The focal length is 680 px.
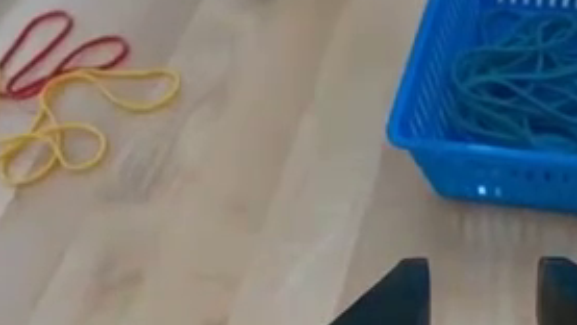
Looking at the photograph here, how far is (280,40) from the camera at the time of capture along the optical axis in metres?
0.397

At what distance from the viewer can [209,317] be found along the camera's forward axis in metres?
0.303

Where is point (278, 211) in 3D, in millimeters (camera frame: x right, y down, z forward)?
(-4, 23, 326)

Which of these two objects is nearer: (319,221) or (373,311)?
(373,311)

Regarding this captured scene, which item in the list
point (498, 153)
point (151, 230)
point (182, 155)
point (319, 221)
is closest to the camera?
point (498, 153)

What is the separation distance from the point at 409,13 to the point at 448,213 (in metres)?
0.137

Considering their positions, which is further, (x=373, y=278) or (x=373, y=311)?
(x=373, y=278)

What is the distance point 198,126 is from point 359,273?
130 mm

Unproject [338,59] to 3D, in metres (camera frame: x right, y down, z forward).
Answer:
(0.028, -0.057, 0.375)

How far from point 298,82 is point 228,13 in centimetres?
8.0

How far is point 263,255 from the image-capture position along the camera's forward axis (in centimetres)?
31.4

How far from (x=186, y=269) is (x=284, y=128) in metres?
0.087

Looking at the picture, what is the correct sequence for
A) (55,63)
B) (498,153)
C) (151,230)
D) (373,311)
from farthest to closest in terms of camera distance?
(55,63)
(151,230)
(498,153)
(373,311)

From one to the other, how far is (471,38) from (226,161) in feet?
0.463

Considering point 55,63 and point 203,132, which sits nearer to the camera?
point 203,132

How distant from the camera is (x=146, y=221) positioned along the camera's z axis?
34.5 cm

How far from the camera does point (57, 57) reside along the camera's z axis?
440mm

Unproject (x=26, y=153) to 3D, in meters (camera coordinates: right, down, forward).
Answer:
(-0.139, -0.005, 0.397)

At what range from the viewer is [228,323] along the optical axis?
299 mm

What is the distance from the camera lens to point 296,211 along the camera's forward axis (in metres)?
0.323

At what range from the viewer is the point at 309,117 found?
35.6 centimetres

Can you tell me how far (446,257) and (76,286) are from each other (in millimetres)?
172

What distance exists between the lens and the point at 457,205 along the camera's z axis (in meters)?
0.299
